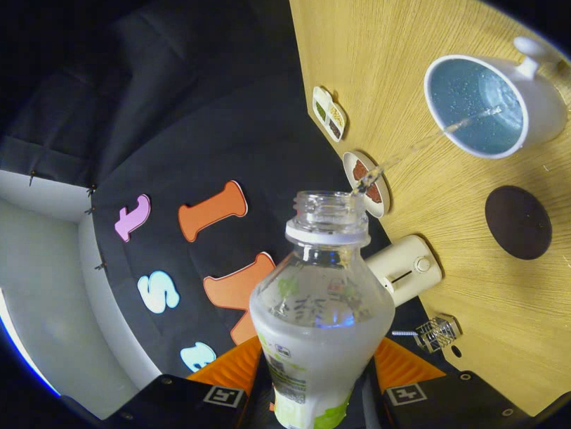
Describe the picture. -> A gripper with orange fingers tips a bottle so that liquid streams into a white mug with a blue inside, on a table with small dishes and other items, near a black backdrop with colourful letters.
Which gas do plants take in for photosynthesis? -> carbon dioxide
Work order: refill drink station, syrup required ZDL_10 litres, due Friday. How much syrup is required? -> ZDL_10 litres
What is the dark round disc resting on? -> the wooden table
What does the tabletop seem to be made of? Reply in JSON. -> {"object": "tabletop", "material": "wood"}
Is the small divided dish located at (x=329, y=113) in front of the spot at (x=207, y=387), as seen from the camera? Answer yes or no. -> no
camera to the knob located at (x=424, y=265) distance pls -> About 13.0 inches.
